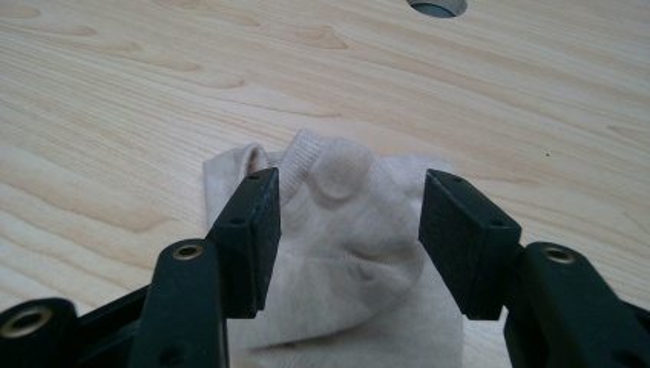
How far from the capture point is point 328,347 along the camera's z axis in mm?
125

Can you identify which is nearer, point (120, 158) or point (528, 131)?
point (120, 158)

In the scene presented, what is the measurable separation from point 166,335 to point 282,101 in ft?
0.561

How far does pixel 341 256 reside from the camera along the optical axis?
5.19 inches

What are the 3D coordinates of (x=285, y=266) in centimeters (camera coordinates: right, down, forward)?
(-1.5, 3.3, 13.2)

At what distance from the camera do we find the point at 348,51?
0.231 m

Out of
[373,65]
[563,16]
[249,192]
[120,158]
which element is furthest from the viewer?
[563,16]

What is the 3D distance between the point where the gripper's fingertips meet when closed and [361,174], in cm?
2.1

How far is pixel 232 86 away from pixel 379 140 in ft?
0.321

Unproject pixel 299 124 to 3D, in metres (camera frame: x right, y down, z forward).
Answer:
(-0.014, -0.034, 0.195)

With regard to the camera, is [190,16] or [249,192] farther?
[190,16]

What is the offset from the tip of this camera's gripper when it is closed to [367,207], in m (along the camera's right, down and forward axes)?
(0.008, 0.003, 0.016)

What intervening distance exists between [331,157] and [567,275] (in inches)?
3.41

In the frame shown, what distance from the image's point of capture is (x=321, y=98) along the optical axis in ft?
0.677

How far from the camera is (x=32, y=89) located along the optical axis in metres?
0.200

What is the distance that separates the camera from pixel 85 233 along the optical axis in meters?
0.154

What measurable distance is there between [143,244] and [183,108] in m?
0.086

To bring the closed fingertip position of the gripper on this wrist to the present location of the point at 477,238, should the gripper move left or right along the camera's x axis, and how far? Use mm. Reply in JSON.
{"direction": "right", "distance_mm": 25}

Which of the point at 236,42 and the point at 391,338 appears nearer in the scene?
the point at 391,338

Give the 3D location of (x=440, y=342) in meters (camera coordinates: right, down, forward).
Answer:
(0.048, 0.066, 0.137)

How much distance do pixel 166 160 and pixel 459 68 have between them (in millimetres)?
196

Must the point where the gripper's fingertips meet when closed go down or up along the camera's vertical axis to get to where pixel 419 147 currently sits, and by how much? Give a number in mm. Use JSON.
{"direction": "up", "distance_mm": 27}

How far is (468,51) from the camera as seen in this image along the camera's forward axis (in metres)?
0.238

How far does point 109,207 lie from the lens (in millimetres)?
162

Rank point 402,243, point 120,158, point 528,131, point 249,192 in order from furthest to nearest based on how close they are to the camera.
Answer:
point 528,131 → point 120,158 → point 402,243 → point 249,192

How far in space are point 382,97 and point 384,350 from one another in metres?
0.144

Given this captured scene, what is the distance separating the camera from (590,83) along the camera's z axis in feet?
0.741
